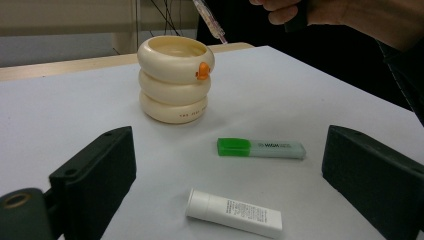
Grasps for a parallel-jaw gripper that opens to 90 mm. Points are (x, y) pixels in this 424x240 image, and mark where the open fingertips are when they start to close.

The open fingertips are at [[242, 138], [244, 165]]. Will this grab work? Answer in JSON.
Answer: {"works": true}

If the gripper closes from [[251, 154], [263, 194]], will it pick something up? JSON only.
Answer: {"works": false, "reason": "finger_hits_object"}

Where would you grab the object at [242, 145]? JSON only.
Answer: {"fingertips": [[247, 136], [267, 169]]}

